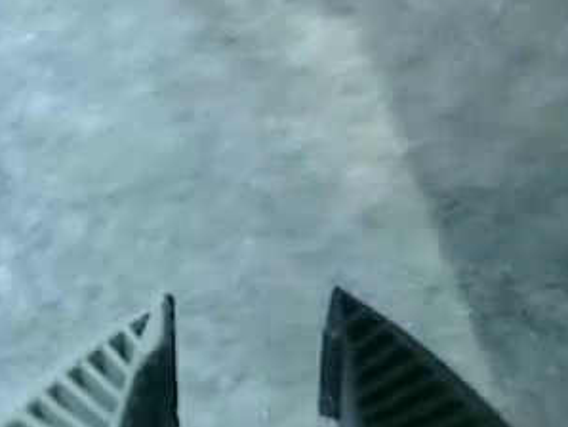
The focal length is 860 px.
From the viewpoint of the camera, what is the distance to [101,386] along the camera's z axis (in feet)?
0.35

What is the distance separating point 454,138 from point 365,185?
2.3cm

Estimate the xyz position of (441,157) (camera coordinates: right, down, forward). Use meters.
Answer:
(0.036, -0.013, 0.197)

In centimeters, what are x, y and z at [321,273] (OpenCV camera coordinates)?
(0.9, 1.4, 19.9)

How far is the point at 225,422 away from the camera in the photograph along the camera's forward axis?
0.20 metres

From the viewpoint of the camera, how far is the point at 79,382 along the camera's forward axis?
109 mm

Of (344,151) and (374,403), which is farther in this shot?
(344,151)

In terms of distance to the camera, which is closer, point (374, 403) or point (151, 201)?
point (374, 403)

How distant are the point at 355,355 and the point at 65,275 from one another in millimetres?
110

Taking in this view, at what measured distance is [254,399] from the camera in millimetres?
199

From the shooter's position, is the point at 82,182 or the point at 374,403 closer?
the point at 374,403

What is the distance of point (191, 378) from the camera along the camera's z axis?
0.665ft

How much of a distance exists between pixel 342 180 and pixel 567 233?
5.1cm

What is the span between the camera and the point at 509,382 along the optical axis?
191mm

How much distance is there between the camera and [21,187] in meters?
0.21

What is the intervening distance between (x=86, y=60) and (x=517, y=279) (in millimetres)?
115

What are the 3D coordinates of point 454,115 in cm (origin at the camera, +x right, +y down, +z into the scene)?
(3.9, -2.2, 19.7)

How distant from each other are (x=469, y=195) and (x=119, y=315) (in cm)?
8.7

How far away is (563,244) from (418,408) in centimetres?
9.9

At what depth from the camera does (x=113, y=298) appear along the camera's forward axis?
0.676 ft

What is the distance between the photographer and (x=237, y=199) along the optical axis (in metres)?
0.20
